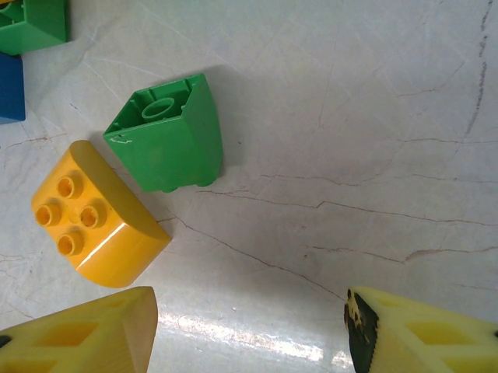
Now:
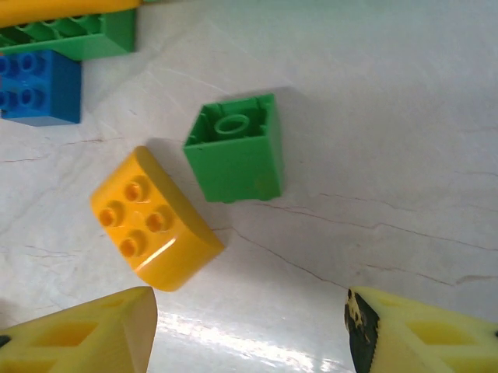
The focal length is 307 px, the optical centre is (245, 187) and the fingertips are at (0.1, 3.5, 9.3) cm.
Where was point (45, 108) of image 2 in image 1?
out of view
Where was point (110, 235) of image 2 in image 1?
[50, 233]
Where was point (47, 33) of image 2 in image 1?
out of view
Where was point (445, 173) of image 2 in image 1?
[387, 143]
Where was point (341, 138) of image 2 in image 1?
[278, 115]
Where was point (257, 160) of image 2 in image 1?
[180, 142]
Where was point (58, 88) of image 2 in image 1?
out of view
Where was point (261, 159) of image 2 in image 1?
[183, 141]
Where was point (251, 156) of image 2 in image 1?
[172, 139]
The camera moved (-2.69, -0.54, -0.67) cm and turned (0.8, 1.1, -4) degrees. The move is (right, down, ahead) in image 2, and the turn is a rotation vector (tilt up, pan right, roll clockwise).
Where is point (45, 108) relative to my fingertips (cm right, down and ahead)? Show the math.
In image 1: out of view, so can't triangulate
Estimated depth ≈ 14.3 cm
Right of the camera = (x − centre x) × depth / focal length = (45 − 245) × 14.3 / 307 = -9.3 cm
Down from the camera = (y − centre y) × depth / focal length = (108 − 187) × 14.3 / 307 = -3.7 cm
Offset = (right, down, depth) − fingertips = (-9.3, -3.7, 14.3) − (0.1, 3.5, 9.3) = (-9.4, -7.2, 5.0) cm
Would the fingertips close on that exact spot? no
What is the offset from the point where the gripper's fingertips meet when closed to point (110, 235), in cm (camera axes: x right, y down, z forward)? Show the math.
In image 1: (50, 233)
Lens distortion: small
With the camera's turn undone = (50, 233) rotated by (-0.8, -1.1, 4) degrees = (38, 224)
Parallax in x = 38 − 110 = -72 px
Pixels from centre = 38 − 245 = -207 px
Depth = (focal length × move right − pixels from centre × move ahead) / parallax = (307 × (-2.69) − (-207) × (-0.67)) / (-72) = (-825.83 − 138.69) / (-72) = -964.52 / (-72) = 13.4 cm
Right of the camera = (x − centre x) × depth / focal length = (110 − 245) × 13.4 / 307 = -5.9 cm
Down from the camera = (y − centre y) × depth / focal length = (235 − 187) × 13.4 / 307 = 2.1 cm
Offset = (right, down, depth) − fingertips = (-5.9, 2.1, 13.4) − (0.1, 3.5, 9.3) = (-6.0, -1.4, 4.1) cm
Would the fingertips close on that exact spot? no
